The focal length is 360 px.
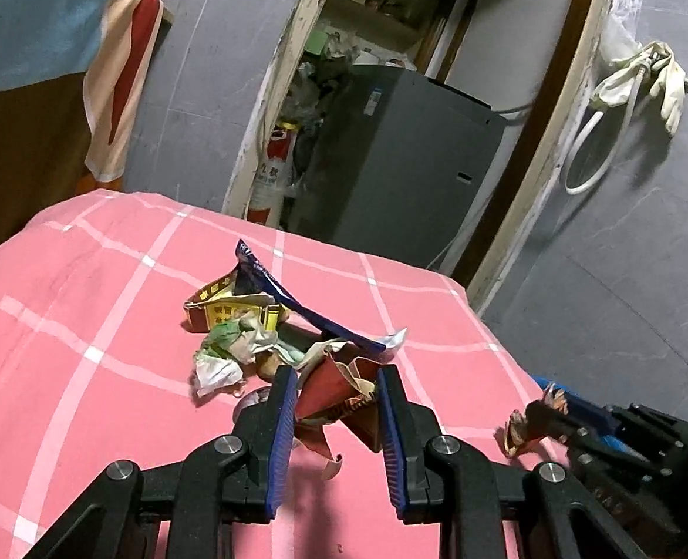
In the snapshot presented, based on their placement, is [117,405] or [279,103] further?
[279,103]

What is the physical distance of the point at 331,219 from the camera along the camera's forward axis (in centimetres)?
121.3

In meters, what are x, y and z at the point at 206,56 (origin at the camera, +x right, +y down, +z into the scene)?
(-0.240, -0.399, 0.518)

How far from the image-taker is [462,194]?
1248mm

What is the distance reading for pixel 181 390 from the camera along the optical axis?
16.8 cm

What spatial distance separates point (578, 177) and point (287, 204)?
125.2cm

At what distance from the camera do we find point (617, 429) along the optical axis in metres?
0.169

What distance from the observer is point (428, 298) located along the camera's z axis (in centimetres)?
39.4

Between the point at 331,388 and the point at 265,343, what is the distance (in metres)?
0.084

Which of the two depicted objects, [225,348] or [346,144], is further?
[346,144]

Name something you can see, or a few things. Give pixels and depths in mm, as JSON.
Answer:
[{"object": "red wrapper", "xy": [337, 406], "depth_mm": 118}, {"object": "pink checked cloth", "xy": [56, 359], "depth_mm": 134}]

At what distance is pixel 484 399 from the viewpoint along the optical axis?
265mm

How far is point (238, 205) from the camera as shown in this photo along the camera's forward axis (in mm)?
698

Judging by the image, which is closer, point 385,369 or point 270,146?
point 385,369

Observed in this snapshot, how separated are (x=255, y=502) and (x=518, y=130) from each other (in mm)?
1381

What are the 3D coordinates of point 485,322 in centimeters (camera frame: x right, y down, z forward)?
(44.3, 13.1, 106.0)

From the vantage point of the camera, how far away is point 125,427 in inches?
5.25

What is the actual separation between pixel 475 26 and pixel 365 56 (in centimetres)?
61.9
